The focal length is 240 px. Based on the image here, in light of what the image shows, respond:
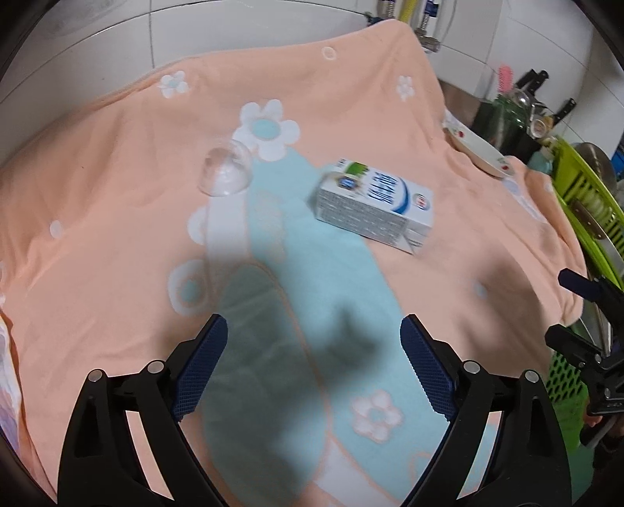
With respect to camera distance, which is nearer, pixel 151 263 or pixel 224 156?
pixel 151 263

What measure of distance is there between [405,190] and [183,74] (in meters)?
0.277

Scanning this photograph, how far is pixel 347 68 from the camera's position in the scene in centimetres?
29.0

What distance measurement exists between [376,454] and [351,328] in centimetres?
10.3

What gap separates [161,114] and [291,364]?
0.276 m

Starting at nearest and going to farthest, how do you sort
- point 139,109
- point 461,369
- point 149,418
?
point 149,418 < point 461,369 < point 139,109

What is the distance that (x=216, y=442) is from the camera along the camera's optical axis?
114 mm

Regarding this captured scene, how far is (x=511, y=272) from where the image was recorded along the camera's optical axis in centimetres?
22.6

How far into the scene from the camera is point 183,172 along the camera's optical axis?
0.792ft

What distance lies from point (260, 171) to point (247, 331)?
0.194m

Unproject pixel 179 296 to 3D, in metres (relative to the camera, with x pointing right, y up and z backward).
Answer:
(-0.111, -0.037, -0.174)

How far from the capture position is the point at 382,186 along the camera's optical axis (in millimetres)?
220

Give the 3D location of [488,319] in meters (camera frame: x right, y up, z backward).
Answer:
(0.177, -0.068, -0.190)

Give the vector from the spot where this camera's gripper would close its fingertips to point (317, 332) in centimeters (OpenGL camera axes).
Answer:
(0.3, -2.5, -4.2)

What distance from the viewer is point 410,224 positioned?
19.9 cm

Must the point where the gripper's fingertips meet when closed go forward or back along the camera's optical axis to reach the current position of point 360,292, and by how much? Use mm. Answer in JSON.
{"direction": "forward", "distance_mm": 66}

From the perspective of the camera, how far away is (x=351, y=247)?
0.223 m

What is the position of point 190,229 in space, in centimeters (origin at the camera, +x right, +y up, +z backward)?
(-12.2, 2.2, -21.5)

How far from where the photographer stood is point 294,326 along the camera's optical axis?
0.174 m

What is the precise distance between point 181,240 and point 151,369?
0.168m

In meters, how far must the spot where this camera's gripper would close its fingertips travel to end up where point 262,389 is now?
0.070

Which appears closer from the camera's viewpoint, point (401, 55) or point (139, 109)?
point (139, 109)

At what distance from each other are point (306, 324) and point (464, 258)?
0.619 ft

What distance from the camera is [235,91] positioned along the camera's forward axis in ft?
0.773

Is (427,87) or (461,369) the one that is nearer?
(461,369)

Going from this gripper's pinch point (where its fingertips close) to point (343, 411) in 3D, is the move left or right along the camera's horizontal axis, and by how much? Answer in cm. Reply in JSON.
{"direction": "right", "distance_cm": 2.1}

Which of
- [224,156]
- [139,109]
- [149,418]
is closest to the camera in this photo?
[149,418]
